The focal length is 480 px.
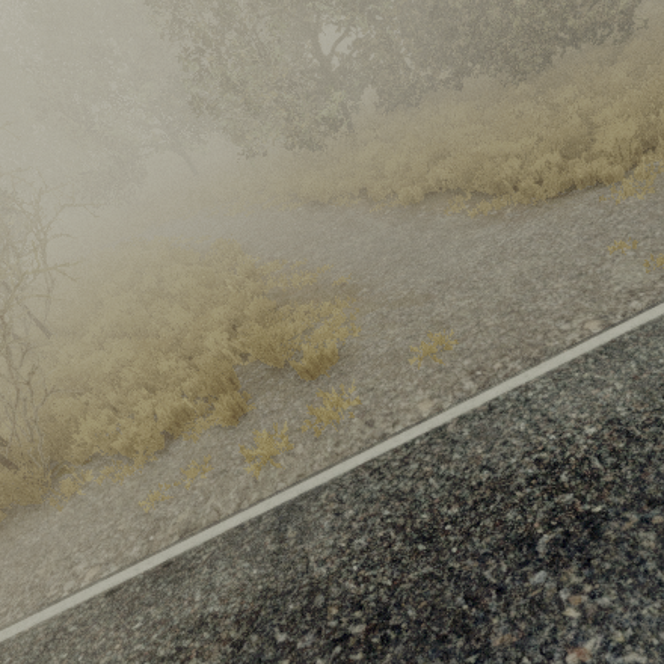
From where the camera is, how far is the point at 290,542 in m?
4.04

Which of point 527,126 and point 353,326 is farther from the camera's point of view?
point 527,126

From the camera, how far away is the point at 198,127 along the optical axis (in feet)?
84.2

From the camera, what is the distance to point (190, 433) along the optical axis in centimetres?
671

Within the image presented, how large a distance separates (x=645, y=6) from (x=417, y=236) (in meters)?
15.0

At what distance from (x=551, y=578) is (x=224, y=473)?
153 inches

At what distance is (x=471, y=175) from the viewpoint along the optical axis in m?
10.6

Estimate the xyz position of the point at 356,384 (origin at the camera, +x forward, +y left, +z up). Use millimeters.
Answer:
(6012, -331, -678)

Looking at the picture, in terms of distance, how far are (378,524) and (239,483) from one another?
2.10 meters

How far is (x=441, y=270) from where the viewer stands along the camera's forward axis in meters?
7.76

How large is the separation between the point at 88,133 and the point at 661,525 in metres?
27.4

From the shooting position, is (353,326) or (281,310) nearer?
(353,326)

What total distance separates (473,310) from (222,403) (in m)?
3.52

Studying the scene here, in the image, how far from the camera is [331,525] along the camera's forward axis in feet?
13.1

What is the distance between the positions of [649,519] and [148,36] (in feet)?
104

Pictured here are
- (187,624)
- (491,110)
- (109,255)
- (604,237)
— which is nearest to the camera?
(187,624)

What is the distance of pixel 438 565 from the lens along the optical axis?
3.21m

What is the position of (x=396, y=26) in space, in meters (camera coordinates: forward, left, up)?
(17.18, -2.23, 9.93)

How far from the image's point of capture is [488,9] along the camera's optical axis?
16021mm

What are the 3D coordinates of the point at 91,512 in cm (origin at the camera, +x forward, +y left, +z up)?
(613, 300, -230)

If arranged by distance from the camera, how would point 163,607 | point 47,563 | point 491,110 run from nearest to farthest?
1. point 163,607
2. point 47,563
3. point 491,110

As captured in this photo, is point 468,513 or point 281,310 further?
point 281,310

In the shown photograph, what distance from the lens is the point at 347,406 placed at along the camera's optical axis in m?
5.69
